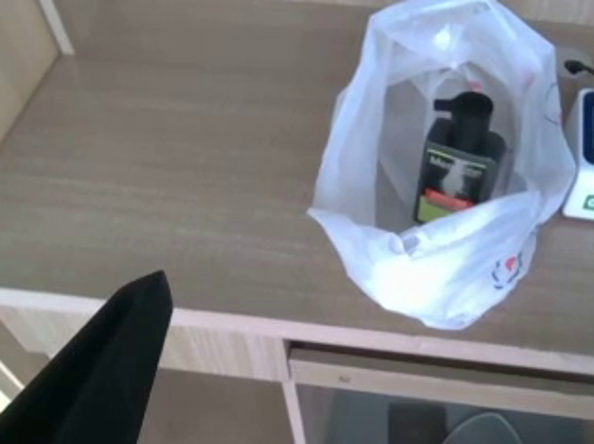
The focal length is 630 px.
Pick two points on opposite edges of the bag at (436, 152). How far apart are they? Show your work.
True size ≈ 20.5 cm
Edge pixels: (334, 110), (561, 204)
Size in pixels = √((561 − 334)² + (204 − 110)²) = 246 px
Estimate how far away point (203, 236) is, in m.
0.569
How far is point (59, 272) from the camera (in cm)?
54.5
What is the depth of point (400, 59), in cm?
62.4
